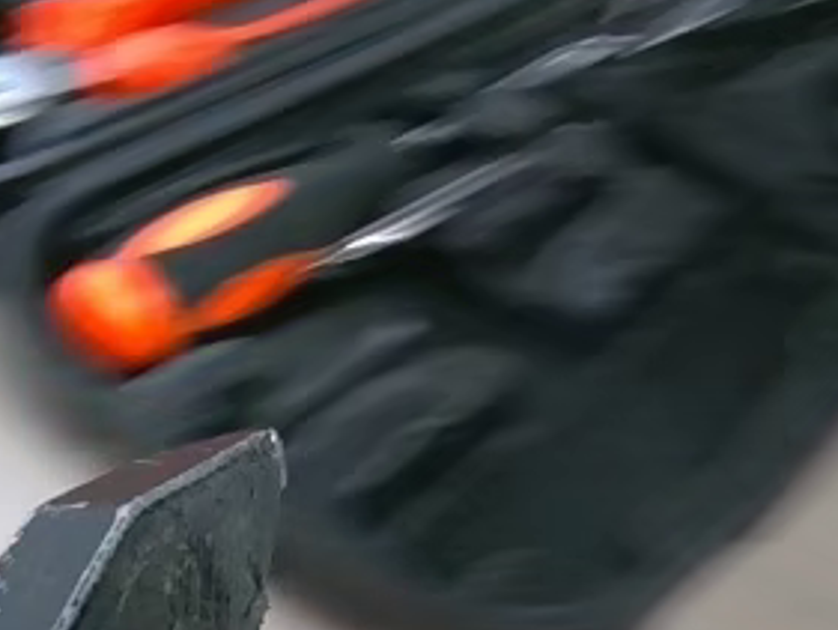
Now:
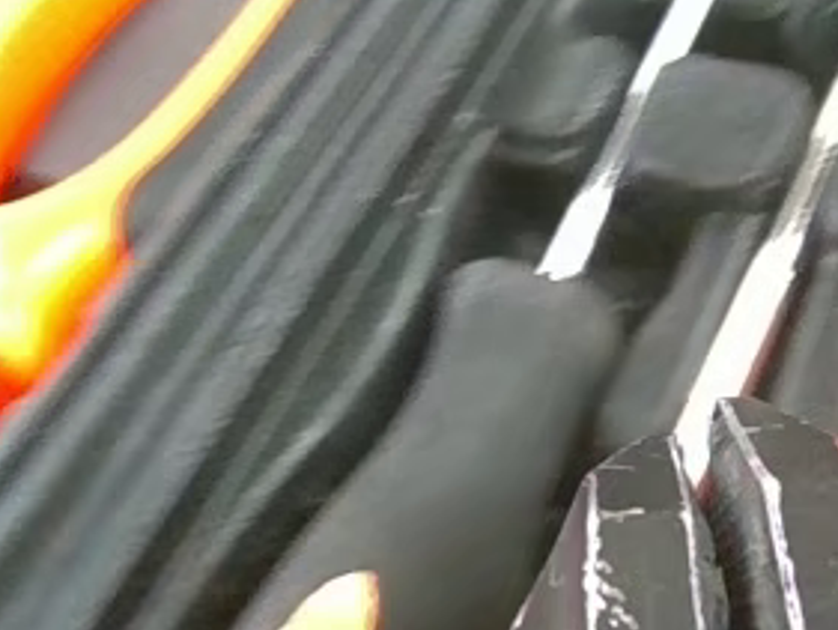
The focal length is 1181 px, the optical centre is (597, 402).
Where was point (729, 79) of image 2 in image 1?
[520, 102]
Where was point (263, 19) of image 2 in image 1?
[315, 11]
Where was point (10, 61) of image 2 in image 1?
out of view
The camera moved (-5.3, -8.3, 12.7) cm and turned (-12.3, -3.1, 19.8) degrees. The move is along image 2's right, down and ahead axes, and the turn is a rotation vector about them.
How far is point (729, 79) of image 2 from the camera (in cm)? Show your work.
Same point in image 1: (520, 102)
Lens distortion: small
Corrected for the turn = (520, 102) rotated by (12.3, 3.1, -19.8) degrees = (430, -143)
Shift in x = 430 - 729 = -299 px
Pixels from centre = 430 - 597 = -167 px
Depth = (focal length × move right - pixels from centre × move ahead) / shift = (1181 × (-5.3) - (-167) × 12.7) / (-299) = (-6259.3 - (-2120.9)) / (-299) = -4138.4 / (-299) = 13.8 cm
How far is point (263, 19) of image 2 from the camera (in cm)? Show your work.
Same point in image 1: (315, 11)
Lens distortion: small
Corrected for the turn = (315, 11) rotated by (12.3, 3.1, -19.8) degrees = (189, -160)
Shift in y = -160 - 19 = -179 px
Pixels from centre = -160 - 402 = -562 px
Depth = (focal length × move down - pixels from centre × move ahead) / shift = (1181 × (-8.3) - (-562) × 12.7) / (-179) = (-9802.3 - (-7137.4)) / (-179) = -2664.9 / (-179) = 14.9 cm
